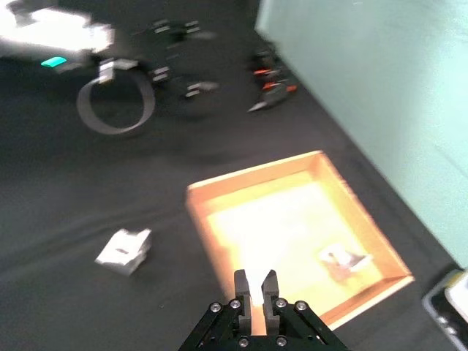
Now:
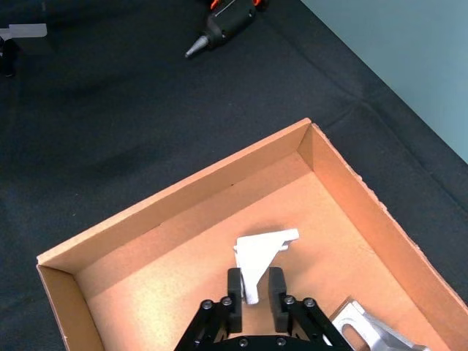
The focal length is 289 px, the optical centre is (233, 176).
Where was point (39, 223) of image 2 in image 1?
[171, 178]
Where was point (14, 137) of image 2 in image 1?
[156, 134]
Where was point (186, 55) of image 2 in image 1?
[248, 111]
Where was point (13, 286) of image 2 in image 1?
[159, 205]
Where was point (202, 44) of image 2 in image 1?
[258, 107]
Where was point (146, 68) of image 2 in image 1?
[227, 113]
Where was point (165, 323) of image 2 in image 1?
[237, 237]
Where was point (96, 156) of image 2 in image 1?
[200, 152]
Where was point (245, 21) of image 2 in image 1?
[282, 99]
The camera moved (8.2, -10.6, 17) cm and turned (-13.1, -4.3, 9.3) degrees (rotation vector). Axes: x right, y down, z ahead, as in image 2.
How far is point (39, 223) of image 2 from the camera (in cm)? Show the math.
Match in image 1: (171, 178)
Lens distortion: small
Corrected for the turn = (171, 178) rotated by (13.1, 4.3, -9.3) degrees = (188, 120)
Shift in x = 188 - 39 = 149 px
Pixels from centre = 188 - 233 = -45 px
Depth = (focal length * move right - pixels from centre * move ahead) / shift = (289 * 8.2 - (-45) * 17) / 149 = (2369.8 - (-765)) / 149 = 3134.8 / 149 = 21.0 cm
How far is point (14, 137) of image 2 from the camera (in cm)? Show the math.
Match in image 1: (156, 134)
Lens distortion: small
Corrected for the turn = (156, 134) rotated by (13.1, 4.3, -9.3) degrees = (164, 77)
Shift in x = 164 - 14 = 150 px
Pixels from centre = 164 - 233 = -69 px
Depth = (focal length * move right - pixels from centre * move ahead) / shift = (289 * 8.2 - (-69) * 17) / 150 = (2369.8 - (-1173)) / 150 = 3542.8 / 150 = 23.6 cm
